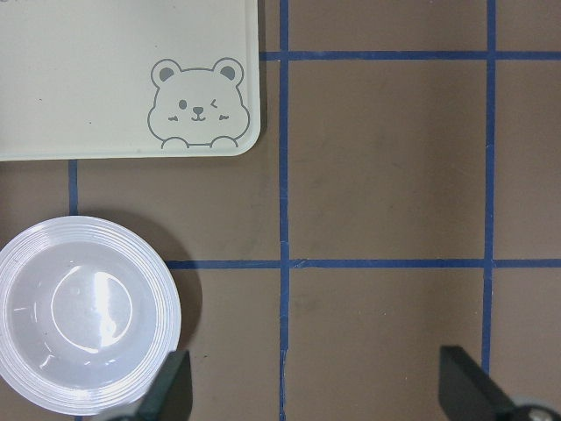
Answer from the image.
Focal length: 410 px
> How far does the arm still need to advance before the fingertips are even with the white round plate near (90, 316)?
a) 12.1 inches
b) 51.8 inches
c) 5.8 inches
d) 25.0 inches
a)
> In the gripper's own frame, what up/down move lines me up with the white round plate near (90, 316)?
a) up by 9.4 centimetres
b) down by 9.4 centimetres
b)
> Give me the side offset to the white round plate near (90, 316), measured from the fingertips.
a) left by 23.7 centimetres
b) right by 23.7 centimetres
a)
